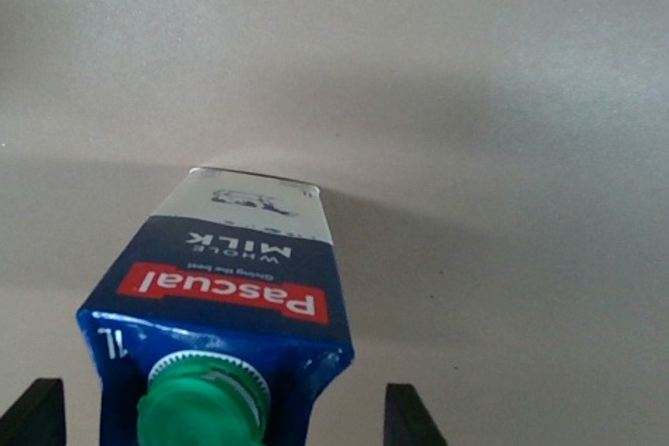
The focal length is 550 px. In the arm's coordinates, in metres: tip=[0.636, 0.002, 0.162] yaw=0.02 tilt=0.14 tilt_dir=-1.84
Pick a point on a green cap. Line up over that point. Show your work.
Green cap: at (212, 439)
Where the gripper would land: (225, 413)
Gap right in the picture ≈ 0.001 m
Gap up in the picture ≈ 0.018 m, ignoring height (the point only appears below the landing spot because of the viewpoint)
Picture right, in the arm's axes = (cos(yaw), sin(yaw)) = (cos(0.02), sin(0.02)) = (1.000, 0.020)
Picture up, in the arm's axes = (-sin(yaw), cos(yaw)) = (-0.020, 1.000)
Move = gap right × picture right + gap up × picture up = 0.001 × (1.000, 0.020) + 0.018 × (-0.020, 1.000) = (0.001, 0.018) m
New position = tip + move = (0.636, 0.002) + (0.001, 0.018) = (0.637, 0.020) m
Length of the move = √(0.001² + 0.018²) = 0.018 m
Lined up already (within 0.02 m)? 0.018 < 0.02, so yes
